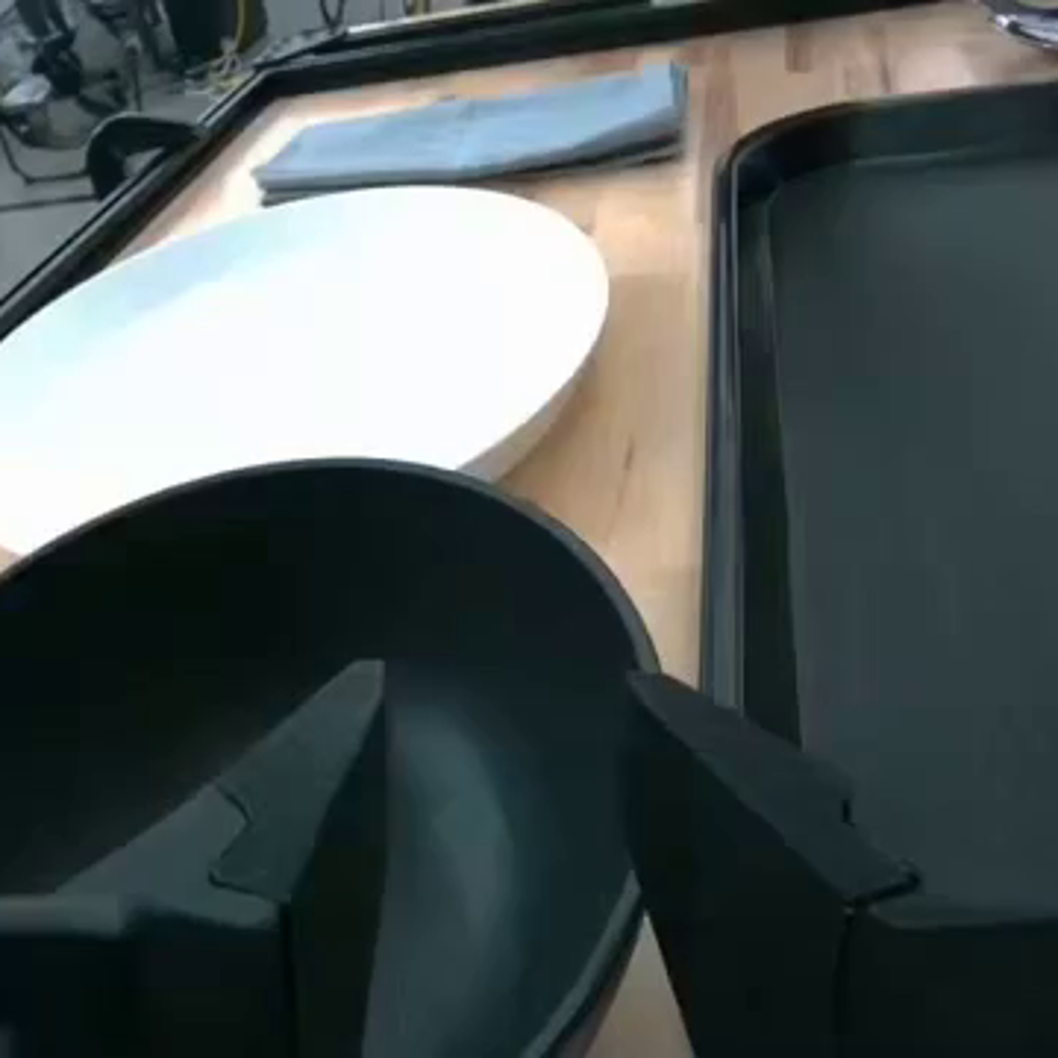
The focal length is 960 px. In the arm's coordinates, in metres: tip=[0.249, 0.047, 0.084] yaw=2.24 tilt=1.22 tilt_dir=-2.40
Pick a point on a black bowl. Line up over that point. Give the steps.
Black bowl: pixel (119, 665)
Where the gripper would land: (589, 1041)
Gap right in the picture ≈ -0.100 m
Gap up in the picture ≈ 0.085 m
Picture right, in the arm's axes = (cos(yaw), sin(yaw)) = (cos(2.24), sin(2.24)) = (-0.620, 0.784)
Picture up, in the arm's axes = (-sin(yaw), cos(yaw)) = (-0.784, -0.620)
Move = gap right × picture right + gap up × picture up = -0.100 × (-0.620, 0.784) + 0.085 × (-0.784, -0.620) = (-0.005, -0.131) m
New position = tip + move = (0.249, 0.047) + (-0.005, -0.131) = (0.244, -0.084) m
Distance to move = √((-0.005)² + (-0.131)²) = 0.131 m
Lined up before moving (within 0.02 m)? 0.131 ≥ 0.02, so no
